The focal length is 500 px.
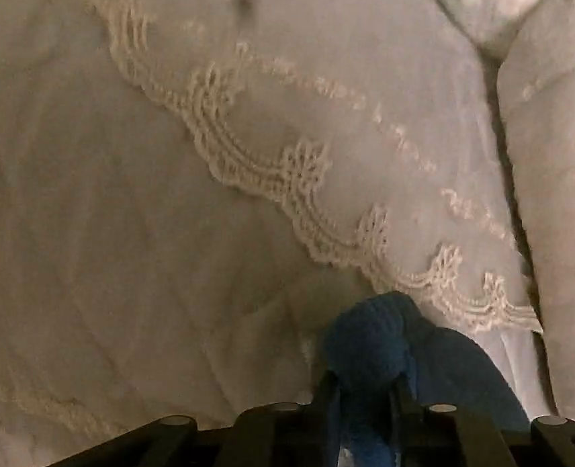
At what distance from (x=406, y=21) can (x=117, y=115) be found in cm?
22.3

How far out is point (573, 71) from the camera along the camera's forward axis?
0.793ft

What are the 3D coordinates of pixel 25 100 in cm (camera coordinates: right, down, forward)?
(-10.3, -5.2, 16.8)

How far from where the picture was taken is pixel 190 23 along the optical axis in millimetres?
219

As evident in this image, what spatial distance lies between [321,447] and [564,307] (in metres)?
0.200

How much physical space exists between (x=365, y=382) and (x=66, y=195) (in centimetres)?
12.2

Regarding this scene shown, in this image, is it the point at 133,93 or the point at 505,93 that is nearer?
the point at 133,93

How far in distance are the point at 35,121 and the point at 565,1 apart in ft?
0.994

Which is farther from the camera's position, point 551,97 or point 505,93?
point 505,93

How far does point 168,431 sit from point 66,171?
0.381ft

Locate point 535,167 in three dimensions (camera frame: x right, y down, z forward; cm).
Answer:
(14.6, -4.1, 26.5)

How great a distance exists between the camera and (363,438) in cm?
12.8

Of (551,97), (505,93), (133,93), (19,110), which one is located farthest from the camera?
(505,93)

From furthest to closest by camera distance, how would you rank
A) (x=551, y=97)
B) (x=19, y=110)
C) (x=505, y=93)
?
(x=505, y=93)
(x=551, y=97)
(x=19, y=110)

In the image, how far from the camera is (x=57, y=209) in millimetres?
164

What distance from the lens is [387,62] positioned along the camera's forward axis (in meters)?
0.285

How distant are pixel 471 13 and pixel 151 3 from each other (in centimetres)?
24.6

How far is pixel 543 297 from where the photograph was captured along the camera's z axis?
10.06 inches

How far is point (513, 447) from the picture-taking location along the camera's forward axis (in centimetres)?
8.0

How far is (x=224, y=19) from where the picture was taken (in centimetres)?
23.1

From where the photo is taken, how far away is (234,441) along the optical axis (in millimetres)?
85

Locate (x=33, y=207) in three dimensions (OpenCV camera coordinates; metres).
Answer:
(-0.091, -0.010, 0.160)
